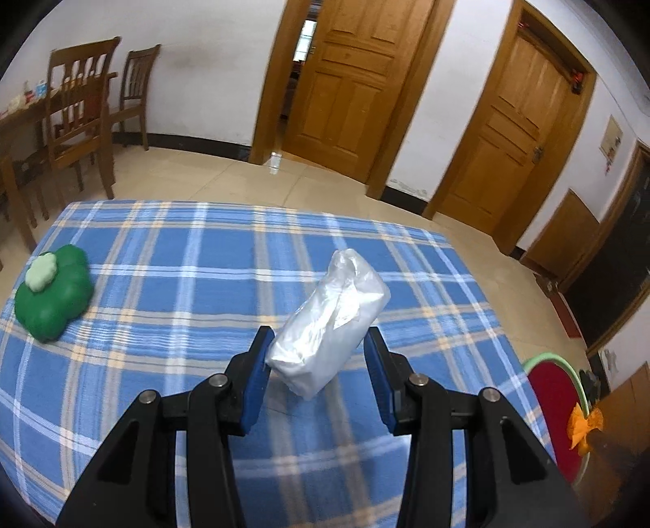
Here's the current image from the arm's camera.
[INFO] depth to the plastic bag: 9.7 centimetres
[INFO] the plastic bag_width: 2.9 centimetres
